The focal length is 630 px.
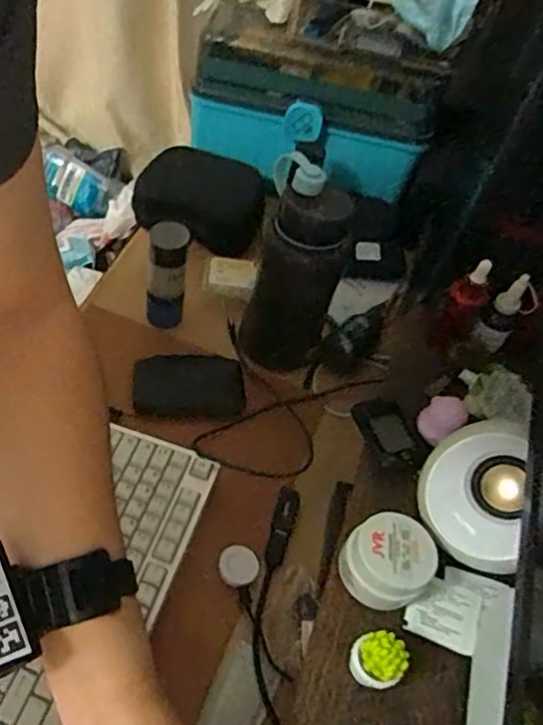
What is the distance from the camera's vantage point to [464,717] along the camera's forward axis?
1.552 ft

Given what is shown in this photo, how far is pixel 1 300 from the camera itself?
0.353 m

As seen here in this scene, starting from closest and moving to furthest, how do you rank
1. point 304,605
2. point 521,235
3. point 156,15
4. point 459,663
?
1. point 459,663
2. point 304,605
3. point 521,235
4. point 156,15

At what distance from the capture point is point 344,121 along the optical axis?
0.851 meters

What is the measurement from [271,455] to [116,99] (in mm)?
718

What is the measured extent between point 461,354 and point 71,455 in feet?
1.455

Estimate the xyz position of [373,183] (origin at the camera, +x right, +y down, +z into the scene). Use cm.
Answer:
(13.1, -24.5, 90.9)

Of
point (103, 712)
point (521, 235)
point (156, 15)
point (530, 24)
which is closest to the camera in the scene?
point (103, 712)

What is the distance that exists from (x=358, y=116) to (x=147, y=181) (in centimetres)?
28.3

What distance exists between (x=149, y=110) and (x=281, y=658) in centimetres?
88.8

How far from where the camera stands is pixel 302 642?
563mm

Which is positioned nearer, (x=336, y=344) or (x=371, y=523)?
(x=371, y=523)

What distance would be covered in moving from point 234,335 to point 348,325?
0.438 ft

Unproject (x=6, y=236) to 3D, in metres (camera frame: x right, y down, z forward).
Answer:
(-0.154, -0.074, 0.345)

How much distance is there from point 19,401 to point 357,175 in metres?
0.671

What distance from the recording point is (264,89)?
0.855m

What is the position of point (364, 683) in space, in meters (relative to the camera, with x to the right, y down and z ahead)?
(0.061, 0.225, 0.460)

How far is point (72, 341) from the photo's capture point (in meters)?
0.381

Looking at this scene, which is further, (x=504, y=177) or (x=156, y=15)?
(x=156, y=15)

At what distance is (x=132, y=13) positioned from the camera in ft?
3.234

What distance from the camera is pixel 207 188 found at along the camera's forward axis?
2.787 ft

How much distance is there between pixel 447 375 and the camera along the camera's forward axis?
67.2 cm

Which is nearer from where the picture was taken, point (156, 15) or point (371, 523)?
point (371, 523)
